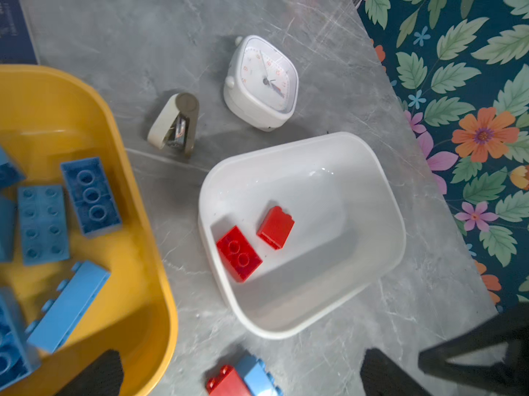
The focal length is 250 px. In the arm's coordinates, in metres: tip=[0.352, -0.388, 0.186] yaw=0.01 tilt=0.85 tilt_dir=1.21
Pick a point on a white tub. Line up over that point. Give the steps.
White tub: at (383, 183)
Where the gripper would land: (183, 326)
Error right in the image ≈ 0.226 m
Error up in the image ≈ 0.157 m
Image right, in the arm's axes = (cos(yaw), sin(yaw)) = (cos(0.01), sin(0.01)) = (1.000, 0.010)
Image up, in the arm's axes = (-sin(yaw), cos(yaw)) = (-0.010, 1.000)
Move = error right × image right + error up × image up = 0.226 × (1.000, 0.010) + 0.157 × (-0.010, 1.000) = (0.224, 0.159) m
New position = tip + move = (0.352, -0.388) + (0.224, 0.159) = (0.576, -0.229) m
Distance to move = √(0.224² + 0.159²) = 0.275 m
Lined up before moving (within 0.02 m)? 0.275 ≥ 0.02, so no
